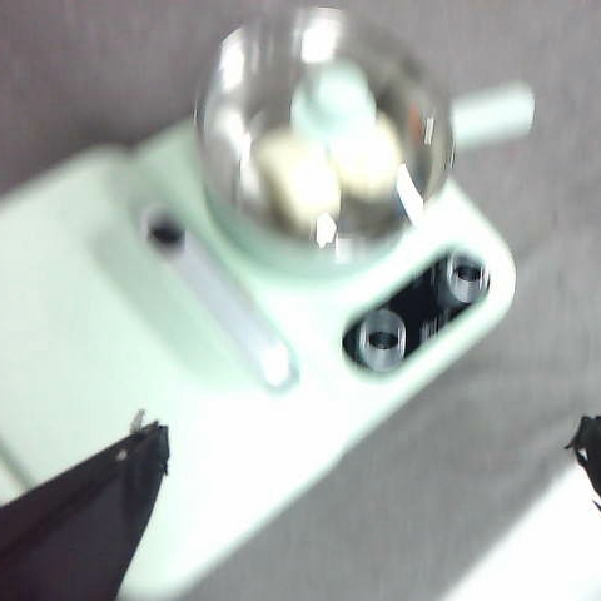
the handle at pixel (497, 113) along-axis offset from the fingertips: 0.324 m
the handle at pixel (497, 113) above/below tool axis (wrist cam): 0.054 m up
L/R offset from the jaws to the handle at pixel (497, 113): 0.085 m to the right
